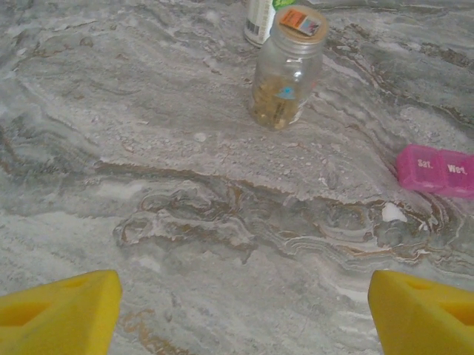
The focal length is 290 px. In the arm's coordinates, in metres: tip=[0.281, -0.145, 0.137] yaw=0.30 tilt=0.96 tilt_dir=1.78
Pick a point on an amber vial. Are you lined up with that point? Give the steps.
Amber vial: pixel (288, 74)
Going straight down, the gripper lands at: (222, 314)
Gap right in the picture: about 0.039 m
Gap up in the picture: about 0.156 m
Picture right, in the arm's axes = (cos(yaw), sin(yaw)) = (cos(0.30), sin(0.30)) = (0.955, 0.296)
Picture up, in the arm's axes = (-sin(yaw), cos(yaw)) = (-0.296, 0.955)
Move = gap right * picture right + gap up * picture up = 0.039 * (0.955, 0.296) + 0.156 * (-0.296, 0.955) = (-0.009, 0.161) m
Goal = tip + move = (0.281, -0.145) + (-0.009, 0.161) = (0.272, 0.016) m
Length of the move = sqrt((-0.009)^2 + 0.161^2) = 0.161 m
Lined up (within 0.02 m)? 0.161 >= 0.02, so no
